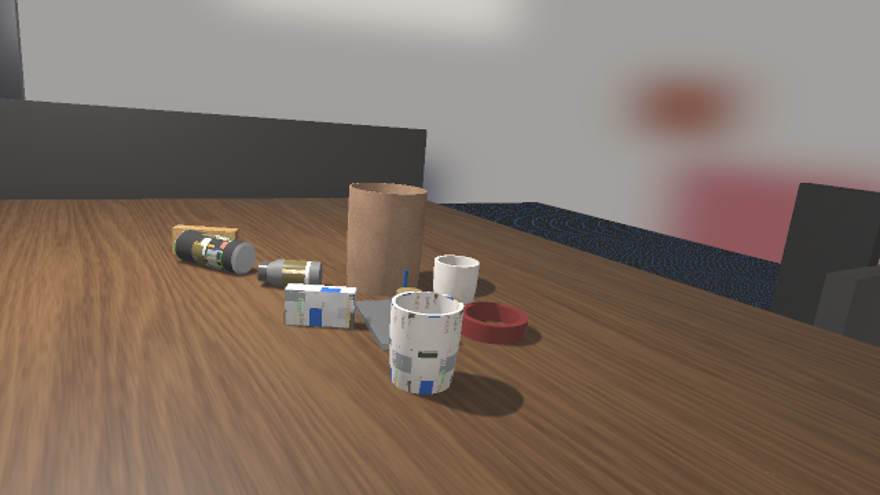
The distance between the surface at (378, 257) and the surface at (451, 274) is 13cm.
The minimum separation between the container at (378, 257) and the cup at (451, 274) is 6cm.
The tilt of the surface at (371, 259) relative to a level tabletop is 88°.
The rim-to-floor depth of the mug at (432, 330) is 8cm.
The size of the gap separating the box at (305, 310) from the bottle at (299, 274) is 11cm.
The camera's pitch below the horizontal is 13°.
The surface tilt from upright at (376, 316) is 89°.
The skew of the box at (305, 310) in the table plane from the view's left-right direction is 4°.
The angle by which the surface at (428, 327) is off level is 89°.
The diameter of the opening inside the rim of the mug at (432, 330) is 7cm.
